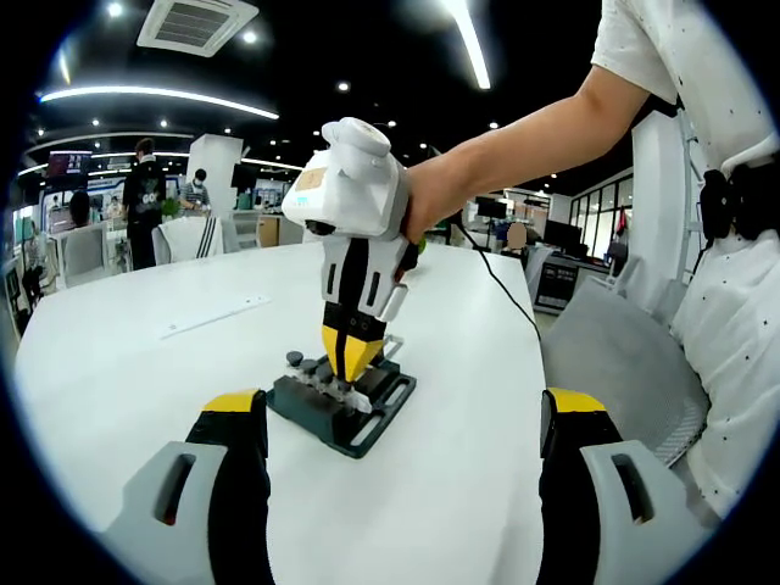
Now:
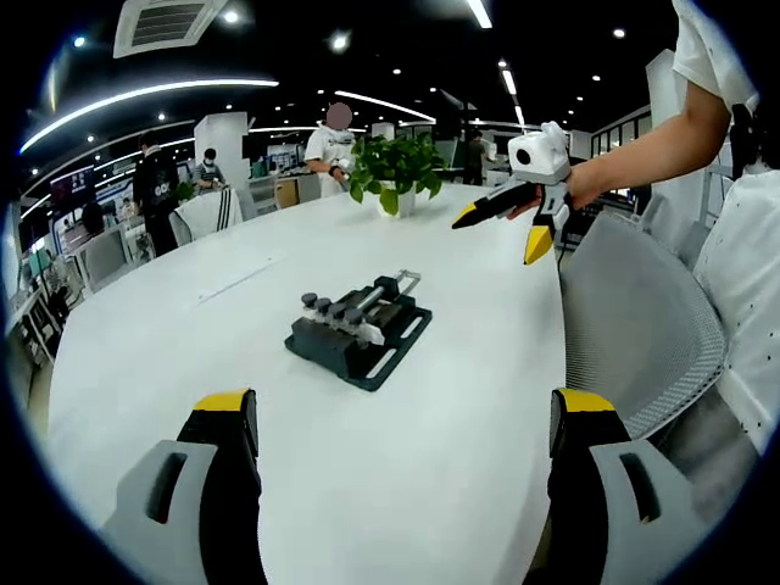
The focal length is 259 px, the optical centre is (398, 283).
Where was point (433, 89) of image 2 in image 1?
[423, 145]
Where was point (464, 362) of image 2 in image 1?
[451, 431]
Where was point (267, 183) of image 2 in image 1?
[251, 217]
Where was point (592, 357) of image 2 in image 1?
hidden
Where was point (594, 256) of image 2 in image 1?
[577, 324]
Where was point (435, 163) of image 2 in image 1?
hidden
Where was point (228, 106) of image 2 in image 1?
[227, 130]
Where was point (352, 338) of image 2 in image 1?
[340, 404]
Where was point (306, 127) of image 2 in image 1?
[296, 167]
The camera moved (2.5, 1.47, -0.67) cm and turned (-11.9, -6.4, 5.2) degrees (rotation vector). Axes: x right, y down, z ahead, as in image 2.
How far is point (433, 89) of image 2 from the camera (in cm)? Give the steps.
Match in image 1: (423, 145)
Lens distortion: too large to triangulate
Estimated depth ≈ 454.0 cm
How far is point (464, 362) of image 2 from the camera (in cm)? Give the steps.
Match in image 1: (451, 431)
Lens distortion: too large to triangulate
Estimated depth ≈ 27.3 cm
